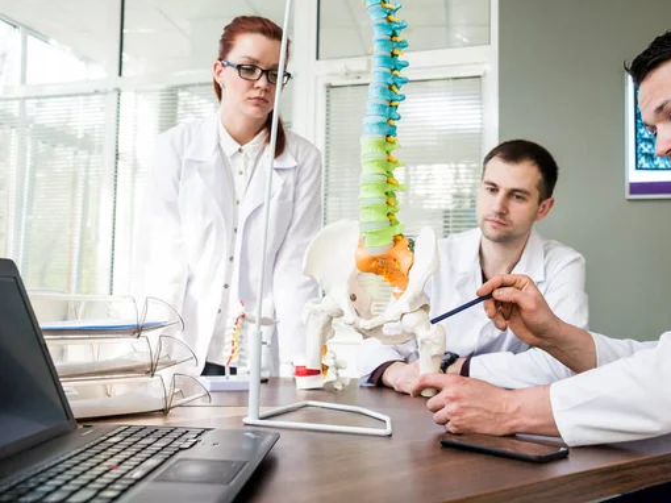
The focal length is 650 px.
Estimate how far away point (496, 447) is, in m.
0.805
